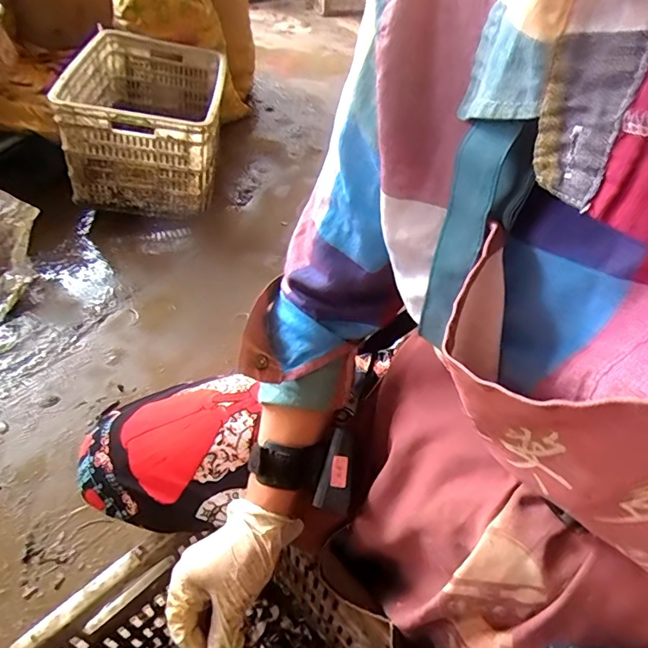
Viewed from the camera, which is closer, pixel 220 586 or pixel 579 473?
pixel 579 473

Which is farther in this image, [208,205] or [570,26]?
[208,205]

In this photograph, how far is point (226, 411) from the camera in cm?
45.0

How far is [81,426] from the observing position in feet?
2.82

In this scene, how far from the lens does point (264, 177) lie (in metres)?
1.49

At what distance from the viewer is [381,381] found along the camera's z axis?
45.6 centimetres

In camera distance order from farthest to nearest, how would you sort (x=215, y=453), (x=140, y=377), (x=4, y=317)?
1. (x=4, y=317)
2. (x=140, y=377)
3. (x=215, y=453)

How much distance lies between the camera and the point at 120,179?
1236mm

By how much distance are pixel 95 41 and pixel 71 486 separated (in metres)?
1.11

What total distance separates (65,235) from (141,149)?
336 millimetres

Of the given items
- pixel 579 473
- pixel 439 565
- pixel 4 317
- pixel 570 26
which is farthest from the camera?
pixel 4 317

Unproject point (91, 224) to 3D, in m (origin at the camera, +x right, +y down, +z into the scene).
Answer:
(-0.647, -0.276, 1.295)

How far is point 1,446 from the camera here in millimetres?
823

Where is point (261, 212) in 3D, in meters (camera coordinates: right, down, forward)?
(-0.188, -0.336, 1.400)

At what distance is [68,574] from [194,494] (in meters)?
0.41

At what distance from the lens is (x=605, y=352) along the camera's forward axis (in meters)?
0.18

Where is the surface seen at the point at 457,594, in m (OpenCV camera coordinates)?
(0.086, 0.174, 0.299)

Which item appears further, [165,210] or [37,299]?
[165,210]

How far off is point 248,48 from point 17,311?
1322 mm

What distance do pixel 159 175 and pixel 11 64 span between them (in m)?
0.60

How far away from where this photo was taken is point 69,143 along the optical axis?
109.5cm

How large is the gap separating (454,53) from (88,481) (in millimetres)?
470

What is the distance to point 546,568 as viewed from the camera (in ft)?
0.89
